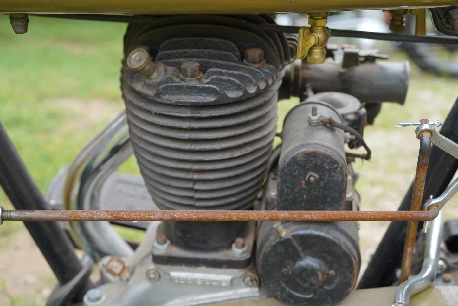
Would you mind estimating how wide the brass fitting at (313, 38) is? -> 0.9 inches
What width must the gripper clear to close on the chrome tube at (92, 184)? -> 1.7 inches
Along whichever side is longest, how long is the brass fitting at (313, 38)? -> 1.7 inches
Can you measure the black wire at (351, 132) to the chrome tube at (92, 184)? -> 13.3 inches
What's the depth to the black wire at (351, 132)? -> 23.9 inches
